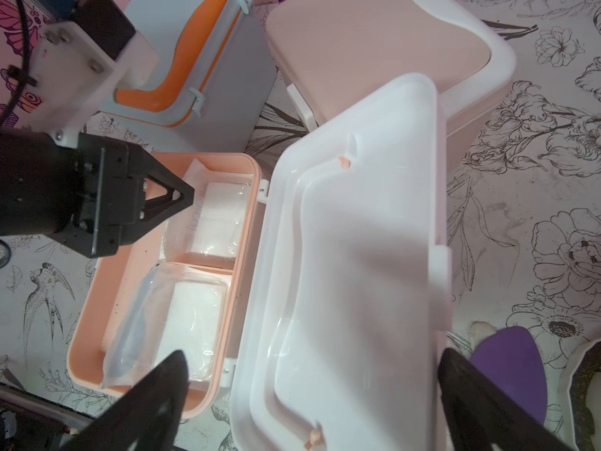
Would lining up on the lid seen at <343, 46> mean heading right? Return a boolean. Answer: true
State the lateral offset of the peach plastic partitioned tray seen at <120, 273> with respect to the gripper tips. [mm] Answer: 207 to the left
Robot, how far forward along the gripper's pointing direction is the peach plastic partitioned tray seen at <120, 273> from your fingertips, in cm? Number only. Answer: 15.8
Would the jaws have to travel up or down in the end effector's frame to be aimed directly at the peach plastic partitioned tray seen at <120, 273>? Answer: down
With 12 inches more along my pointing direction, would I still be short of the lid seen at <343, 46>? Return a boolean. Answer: false
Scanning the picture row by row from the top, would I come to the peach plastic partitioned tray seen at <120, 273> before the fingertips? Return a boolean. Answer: true
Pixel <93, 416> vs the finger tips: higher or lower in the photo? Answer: lower
